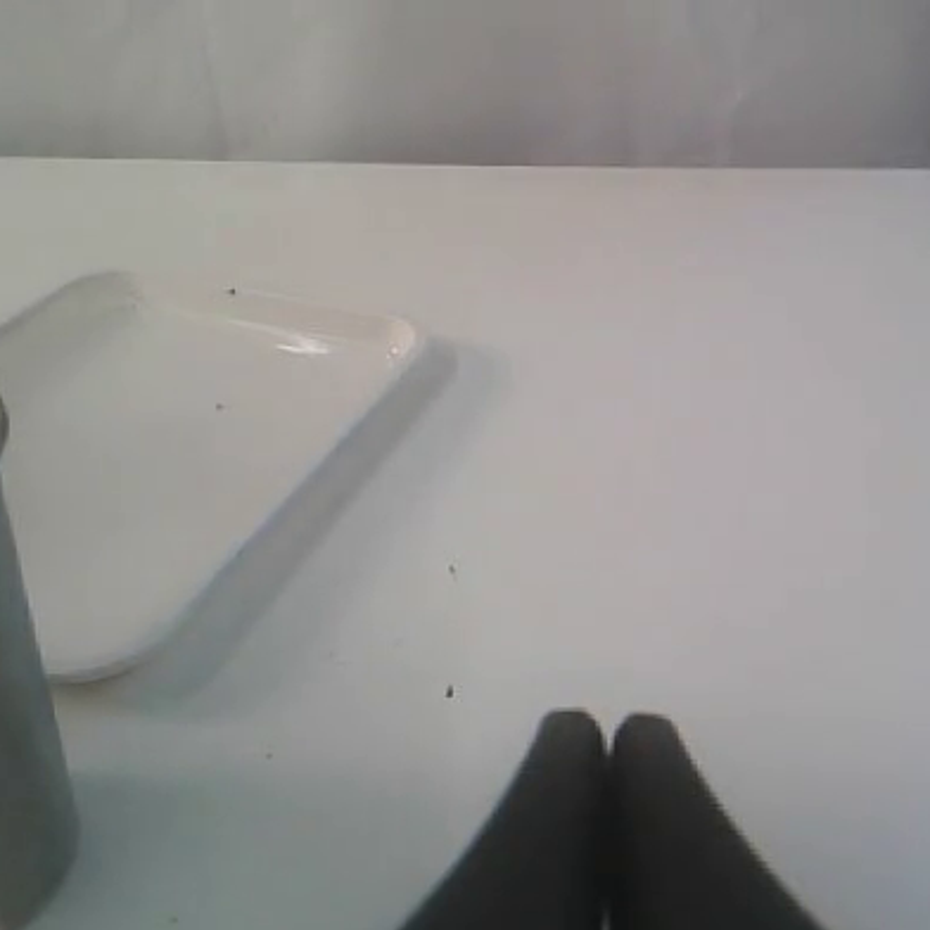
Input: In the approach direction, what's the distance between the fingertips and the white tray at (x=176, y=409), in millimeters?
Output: 374 mm
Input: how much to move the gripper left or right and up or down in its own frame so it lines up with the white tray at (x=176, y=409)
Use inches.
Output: Left by 6.7 in, then down by 2.1 in
